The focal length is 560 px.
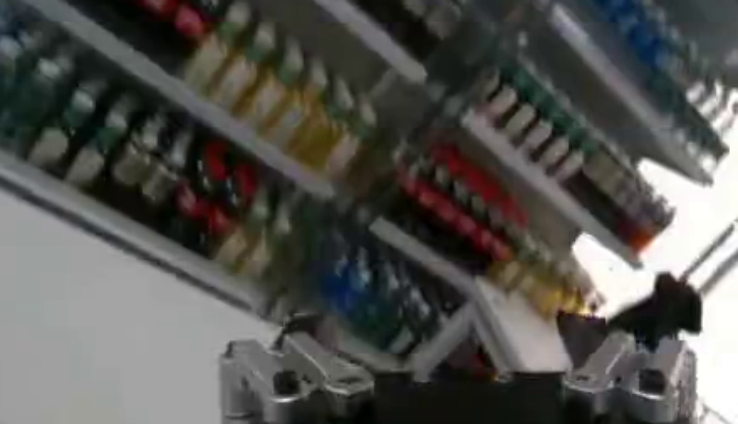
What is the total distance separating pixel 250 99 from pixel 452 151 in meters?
0.553

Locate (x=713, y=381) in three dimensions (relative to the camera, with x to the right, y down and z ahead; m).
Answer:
(1.932, 0.951, 2.960)

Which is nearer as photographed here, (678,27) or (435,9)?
(435,9)

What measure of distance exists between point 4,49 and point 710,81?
1.774 metres

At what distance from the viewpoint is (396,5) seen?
1.275 metres

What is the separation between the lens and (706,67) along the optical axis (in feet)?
4.994

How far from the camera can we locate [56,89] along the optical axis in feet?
3.880

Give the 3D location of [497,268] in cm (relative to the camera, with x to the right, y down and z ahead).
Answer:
(37.8, 16.5, 159.8)

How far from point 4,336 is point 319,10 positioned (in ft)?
4.166

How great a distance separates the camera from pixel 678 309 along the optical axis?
1.421 metres

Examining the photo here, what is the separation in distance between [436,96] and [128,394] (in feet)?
3.144

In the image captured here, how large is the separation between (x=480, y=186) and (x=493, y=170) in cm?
28.4

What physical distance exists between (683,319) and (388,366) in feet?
2.690

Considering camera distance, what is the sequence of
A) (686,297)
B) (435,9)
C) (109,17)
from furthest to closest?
1. (686,297)
2. (435,9)
3. (109,17)

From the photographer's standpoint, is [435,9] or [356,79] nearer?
[435,9]

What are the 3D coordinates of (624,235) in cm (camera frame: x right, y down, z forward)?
(82.2, 7.6, 171.0)

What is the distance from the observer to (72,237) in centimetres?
50.1

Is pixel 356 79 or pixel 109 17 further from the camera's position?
pixel 356 79

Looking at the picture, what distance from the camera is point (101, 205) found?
126.1 cm

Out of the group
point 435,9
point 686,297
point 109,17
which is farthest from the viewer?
point 686,297

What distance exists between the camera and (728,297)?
9.119 ft

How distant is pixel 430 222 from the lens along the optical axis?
4.949 feet

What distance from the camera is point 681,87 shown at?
1509 mm
